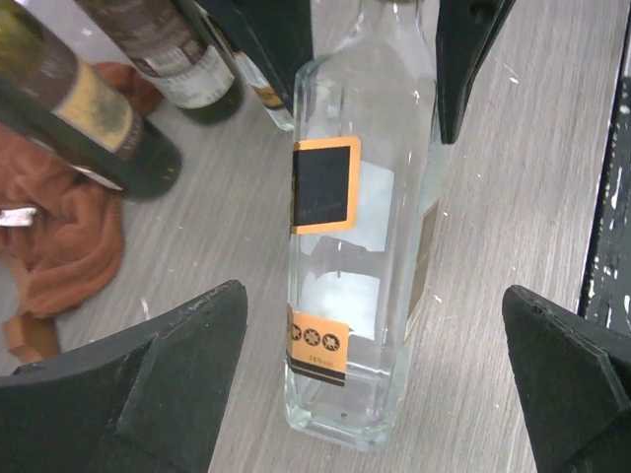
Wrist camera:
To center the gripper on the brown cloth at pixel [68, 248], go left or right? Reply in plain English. To line up with the brown cloth at pixel [68, 248], the gripper must shift left.
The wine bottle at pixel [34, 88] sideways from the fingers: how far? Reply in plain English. The arm's lateral step to align the jaws with the wine bottle at pixel [34, 88] is 22.4 centimetres to the left.
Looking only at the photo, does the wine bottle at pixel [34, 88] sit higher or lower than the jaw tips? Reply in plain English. The wine bottle at pixel [34, 88] is higher in the photo.
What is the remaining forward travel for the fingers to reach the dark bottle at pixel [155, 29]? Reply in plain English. Measured along the approach axis, the fingertips are short of the dark bottle at pixel [155, 29] by 25.0 centimetres.
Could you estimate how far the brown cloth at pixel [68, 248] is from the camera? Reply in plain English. The photo places the brown cloth at pixel [68, 248] at a depth of 38.1 centimetres.
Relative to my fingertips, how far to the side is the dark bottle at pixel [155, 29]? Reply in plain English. The TCP must translate sideways to align with the dark bottle at pixel [155, 29], by 17.1 centimetres to the left.
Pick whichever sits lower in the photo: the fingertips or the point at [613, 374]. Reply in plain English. The point at [613, 374] is lower in the photo.
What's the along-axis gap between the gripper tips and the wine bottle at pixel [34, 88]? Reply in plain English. The along-axis distance from the fingertips to the wine bottle at pixel [34, 88] works out to 17.1 centimetres.
